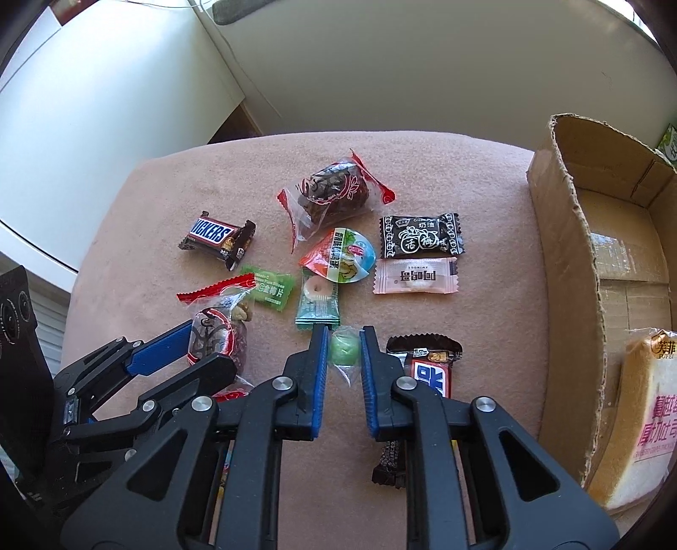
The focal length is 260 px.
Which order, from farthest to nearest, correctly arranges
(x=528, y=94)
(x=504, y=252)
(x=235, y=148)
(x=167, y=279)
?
(x=528, y=94) → (x=235, y=148) → (x=167, y=279) → (x=504, y=252)

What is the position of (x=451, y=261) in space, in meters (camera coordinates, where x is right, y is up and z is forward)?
(0.065, 0.003, 0.142)

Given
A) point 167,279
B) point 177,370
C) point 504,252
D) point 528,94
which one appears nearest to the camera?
point 504,252

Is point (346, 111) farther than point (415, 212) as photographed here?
Yes

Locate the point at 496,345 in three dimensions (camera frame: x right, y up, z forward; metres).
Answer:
(0.086, -0.043, 0.120)

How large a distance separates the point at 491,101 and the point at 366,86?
290mm

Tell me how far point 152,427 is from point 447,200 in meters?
0.208

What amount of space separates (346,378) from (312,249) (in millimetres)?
79

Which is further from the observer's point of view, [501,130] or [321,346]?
[501,130]

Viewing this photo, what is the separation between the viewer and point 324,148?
216 mm

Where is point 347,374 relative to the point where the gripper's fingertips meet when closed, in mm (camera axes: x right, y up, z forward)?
(3, -23, 8)

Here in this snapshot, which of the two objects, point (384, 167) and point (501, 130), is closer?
point (384, 167)

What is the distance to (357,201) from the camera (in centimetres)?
16.5

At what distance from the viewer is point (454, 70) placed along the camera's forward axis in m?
0.389

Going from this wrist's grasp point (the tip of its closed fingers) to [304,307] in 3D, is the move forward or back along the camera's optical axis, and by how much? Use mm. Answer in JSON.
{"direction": "forward", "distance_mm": 21}

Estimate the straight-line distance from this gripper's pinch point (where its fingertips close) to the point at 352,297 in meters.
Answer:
0.032

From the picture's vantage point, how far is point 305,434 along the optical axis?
6.5 centimetres

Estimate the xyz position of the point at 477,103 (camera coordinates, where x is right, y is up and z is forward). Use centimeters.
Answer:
(30.9, 36.8, 43.9)

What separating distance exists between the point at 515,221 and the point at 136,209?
434 mm

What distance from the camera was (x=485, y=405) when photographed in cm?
6.3

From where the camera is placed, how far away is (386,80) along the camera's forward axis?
46.8 centimetres

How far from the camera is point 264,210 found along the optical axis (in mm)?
204

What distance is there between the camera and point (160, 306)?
0.196 m

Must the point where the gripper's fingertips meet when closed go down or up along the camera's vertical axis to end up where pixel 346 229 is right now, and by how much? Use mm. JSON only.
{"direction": "up", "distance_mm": 61}

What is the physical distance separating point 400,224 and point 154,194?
1.067 ft

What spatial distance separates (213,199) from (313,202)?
0.433 feet

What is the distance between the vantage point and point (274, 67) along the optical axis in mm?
494
